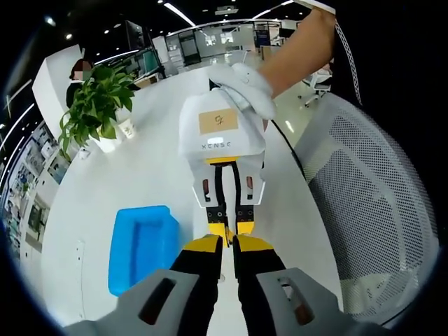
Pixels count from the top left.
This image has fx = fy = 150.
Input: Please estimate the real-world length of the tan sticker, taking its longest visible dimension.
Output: 25 mm
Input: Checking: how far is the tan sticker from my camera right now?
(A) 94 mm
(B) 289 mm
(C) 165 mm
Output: A
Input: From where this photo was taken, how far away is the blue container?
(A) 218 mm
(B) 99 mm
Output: A
